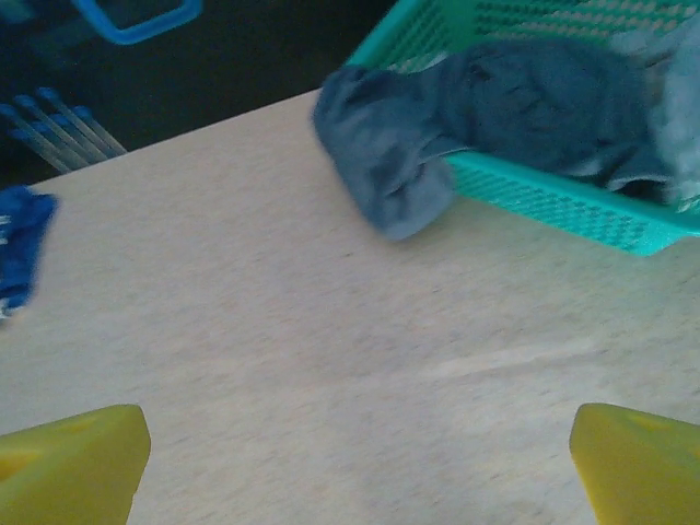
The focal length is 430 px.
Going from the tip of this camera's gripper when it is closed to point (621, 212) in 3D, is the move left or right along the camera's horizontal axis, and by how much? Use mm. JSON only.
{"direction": "right", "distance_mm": 179}

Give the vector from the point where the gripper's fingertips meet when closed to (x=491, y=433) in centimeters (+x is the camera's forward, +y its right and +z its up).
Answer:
(23.8, 10.8, -9.5)

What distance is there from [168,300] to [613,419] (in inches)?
19.33

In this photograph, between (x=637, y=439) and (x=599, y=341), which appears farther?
(x=599, y=341)

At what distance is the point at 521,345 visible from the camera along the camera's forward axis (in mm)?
356

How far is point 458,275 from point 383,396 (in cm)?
13.1

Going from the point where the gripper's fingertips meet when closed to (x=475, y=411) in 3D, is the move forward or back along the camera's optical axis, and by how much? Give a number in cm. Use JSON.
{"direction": "forward", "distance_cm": 25.0}

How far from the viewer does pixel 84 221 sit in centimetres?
61.5

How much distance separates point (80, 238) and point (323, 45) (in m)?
0.428

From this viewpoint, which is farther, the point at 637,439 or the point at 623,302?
the point at 623,302

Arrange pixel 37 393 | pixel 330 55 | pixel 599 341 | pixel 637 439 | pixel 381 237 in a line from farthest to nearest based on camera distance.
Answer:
pixel 330 55, pixel 37 393, pixel 381 237, pixel 599 341, pixel 637 439

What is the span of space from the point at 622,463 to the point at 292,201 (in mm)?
463

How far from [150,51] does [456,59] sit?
1.247 feet

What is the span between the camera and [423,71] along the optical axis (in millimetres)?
445

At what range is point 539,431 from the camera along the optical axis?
1.058 ft

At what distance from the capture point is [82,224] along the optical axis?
0.613m

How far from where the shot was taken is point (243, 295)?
466 mm

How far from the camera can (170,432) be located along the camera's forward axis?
415mm

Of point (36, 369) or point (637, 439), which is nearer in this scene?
point (637, 439)

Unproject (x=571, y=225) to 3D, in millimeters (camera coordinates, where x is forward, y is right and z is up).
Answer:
(367, 189, 35)

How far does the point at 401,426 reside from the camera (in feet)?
1.163

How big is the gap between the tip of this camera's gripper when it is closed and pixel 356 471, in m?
0.288

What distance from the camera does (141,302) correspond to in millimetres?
506

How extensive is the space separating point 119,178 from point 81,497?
664 millimetres

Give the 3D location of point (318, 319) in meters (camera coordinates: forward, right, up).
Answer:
(0.424, -0.032, -0.052)

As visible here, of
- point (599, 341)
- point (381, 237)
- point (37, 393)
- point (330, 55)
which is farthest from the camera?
point (330, 55)

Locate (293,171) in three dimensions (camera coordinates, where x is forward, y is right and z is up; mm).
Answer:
(533, -72, 119)
